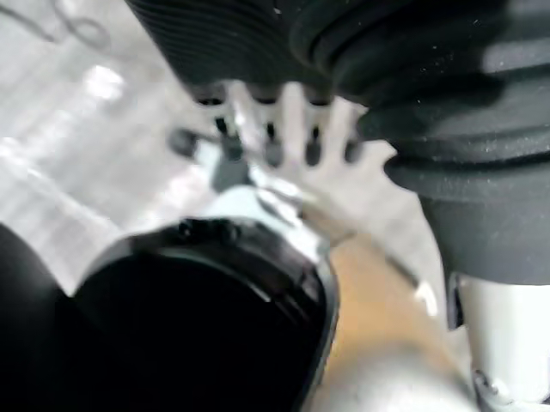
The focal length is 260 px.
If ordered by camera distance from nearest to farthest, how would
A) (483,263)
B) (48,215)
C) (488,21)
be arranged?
1. (488,21)
2. (483,263)
3. (48,215)

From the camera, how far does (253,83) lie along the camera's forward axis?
0.308ft

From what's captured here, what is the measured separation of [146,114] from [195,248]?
46.7 centimetres

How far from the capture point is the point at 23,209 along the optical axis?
0.555m

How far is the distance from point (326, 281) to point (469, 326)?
123mm

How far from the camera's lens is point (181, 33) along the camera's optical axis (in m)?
0.074

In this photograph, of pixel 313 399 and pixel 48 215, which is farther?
pixel 48 215

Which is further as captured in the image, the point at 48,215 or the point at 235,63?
the point at 48,215

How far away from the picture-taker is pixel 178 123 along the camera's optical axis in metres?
0.549

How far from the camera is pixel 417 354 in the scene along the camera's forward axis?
0.163 metres

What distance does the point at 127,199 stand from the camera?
560mm

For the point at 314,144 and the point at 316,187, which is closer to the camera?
the point at 314,144

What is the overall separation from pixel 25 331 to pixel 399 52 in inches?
5.99

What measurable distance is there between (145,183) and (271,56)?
0.563 metres

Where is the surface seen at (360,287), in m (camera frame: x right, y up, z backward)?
(0.061, -0.059, -0.210)

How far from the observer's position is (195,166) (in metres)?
0.558

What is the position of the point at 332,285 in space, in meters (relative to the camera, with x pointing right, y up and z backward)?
(0.036, -0.055, -0.202)

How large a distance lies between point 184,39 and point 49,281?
5.02 inches

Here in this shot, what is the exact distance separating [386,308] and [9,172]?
0.756 meters

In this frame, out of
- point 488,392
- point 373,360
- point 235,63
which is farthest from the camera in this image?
point 373,360

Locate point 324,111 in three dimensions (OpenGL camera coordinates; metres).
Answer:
(0.018, 0.047, -0.120)

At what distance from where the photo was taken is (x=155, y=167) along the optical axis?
55.7cm

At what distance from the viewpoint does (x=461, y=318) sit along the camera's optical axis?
0.308ft
